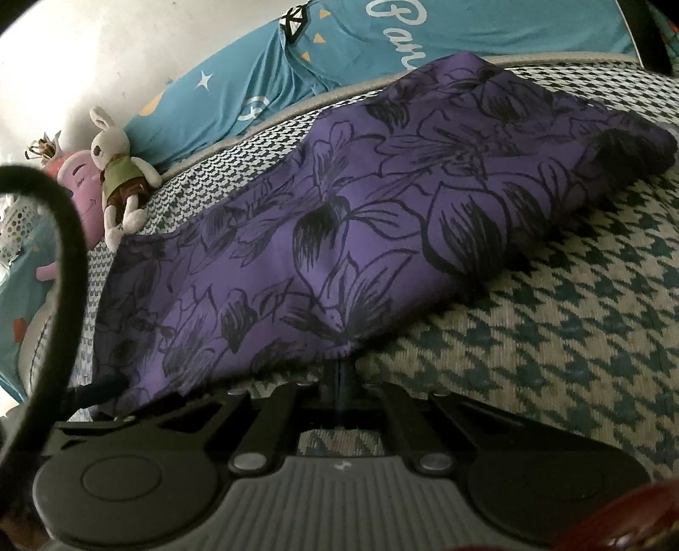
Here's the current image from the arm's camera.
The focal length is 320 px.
The spot at 214,172 has a depth from the camera of 454 millimetres.
A string stretched from the spot at 525,140 to the spot at 183,204 would measure 466 millimetres.
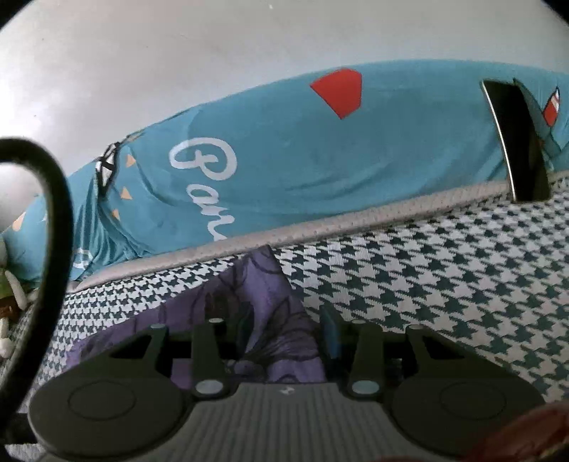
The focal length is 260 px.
The spot at 484,172 has a depth from the camera of 260 millimetres.
A string stretched from the spot at 474,279 to the spot at 440,52 would measure 333 millimetres.
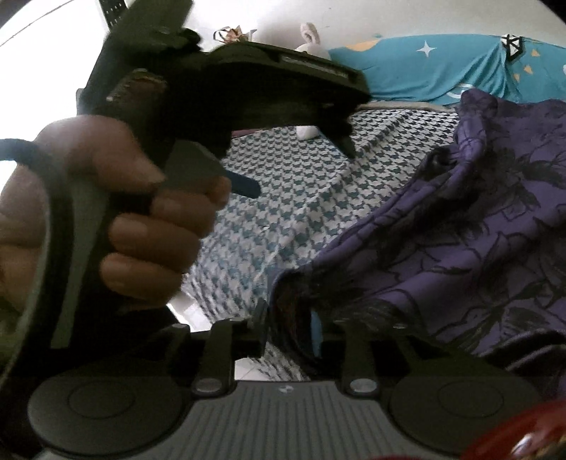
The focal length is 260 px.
The spot at 213,276 has a depth from the camera of 305 millimetres.
A string stretched from the spot at 113,118 to the spot at 164,202 would measure 47 millimetres.
